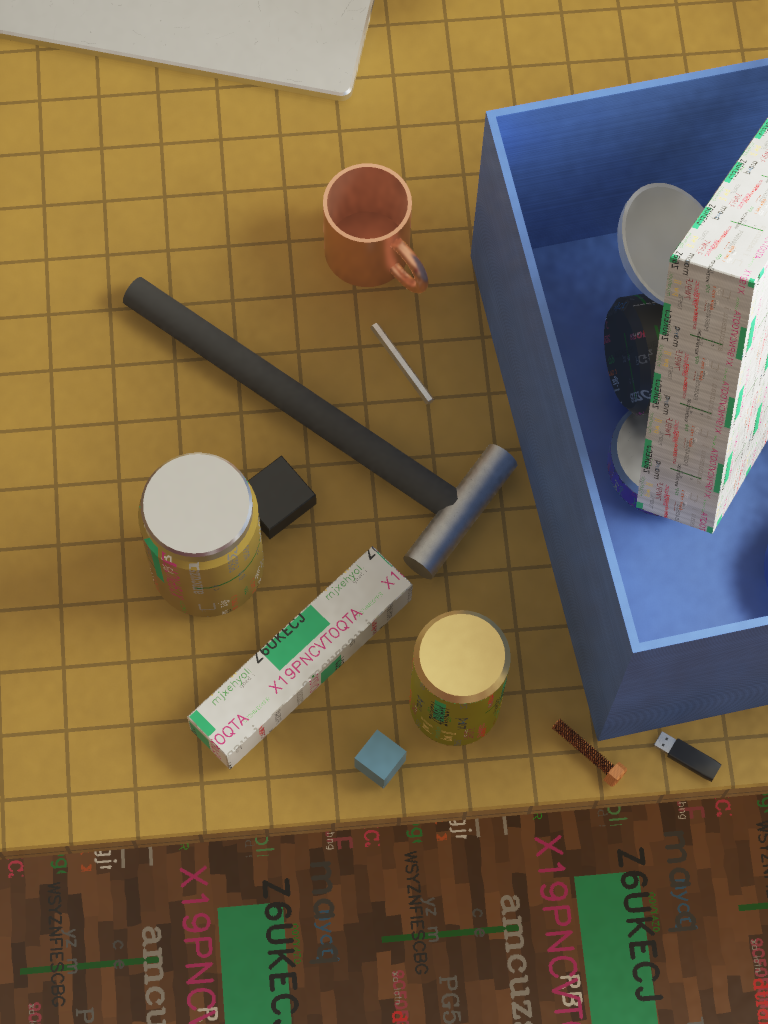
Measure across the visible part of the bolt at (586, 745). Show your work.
Physical span ≈ 6.1 cm
Edge pixels: (560, 719), (619, 778)
Span in pixels = sqrt((619 - 560)^2 + (778 - 719)^2) = 83 px
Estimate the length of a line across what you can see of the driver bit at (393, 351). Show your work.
Physical span ≈ 7.8 cm
Edge pixels: (373, 324), (430, 402)
Span in pixels = sqrt((430 - 373)^2 + (402 - 324)^2) = 97 px
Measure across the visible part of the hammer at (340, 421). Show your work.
Physical span ≈ 26.7 cm
Edge pixels: (198, 315), (474, 522)
Span in pixels = sqrt((474 - 198)^2 + (522 - 315)^2) = 345 px
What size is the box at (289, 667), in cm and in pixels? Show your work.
Physical span ≈ 18.7 cm
Edge pixels: (206, 745), (395, 568)
Span in pixels = sqrt((395 - 206)^2 + (745 - 568)^2) = 259 px
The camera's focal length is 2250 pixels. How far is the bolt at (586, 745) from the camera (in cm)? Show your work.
Distance = focal length * physical span / span in pixels = 2250 * 6.1 / 83 = 165.4 cm
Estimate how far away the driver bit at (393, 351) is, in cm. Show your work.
Distance = focal length * physical span / span in pixels = 2250 * 7.8 / 97 = 180.9 cm
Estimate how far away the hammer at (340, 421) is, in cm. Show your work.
Distance = focal length * physical span / span in pixels = 2250 * 26.7 / 345 = 174.1 cm
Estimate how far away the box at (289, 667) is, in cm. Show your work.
Distance = focal length * physical span / span in pixels = 2250 * 18.7 / 259 = 162.5 cm
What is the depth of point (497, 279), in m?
1.66
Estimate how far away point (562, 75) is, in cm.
182.1
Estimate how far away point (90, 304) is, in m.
1.74
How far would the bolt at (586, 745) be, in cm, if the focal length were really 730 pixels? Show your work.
Distance = focal length * physical span / span in pixels = 730 * 6.1 / 83 = 53.7 cm
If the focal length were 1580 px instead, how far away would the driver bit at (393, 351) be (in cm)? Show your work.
Distance = focal length * physical span / span in pixels = 1580 * 7.8 / 97 = 127.1 cm
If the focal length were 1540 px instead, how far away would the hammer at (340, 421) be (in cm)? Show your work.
Distance = focal length * physical span / span in pixels = 1540 * 26.7 / 345 = 119.2 cm
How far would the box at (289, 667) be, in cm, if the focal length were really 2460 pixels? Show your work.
Distance = focal length * physical span / span in pixels = 2460 * 18.7 / 259 = 177.6 cm
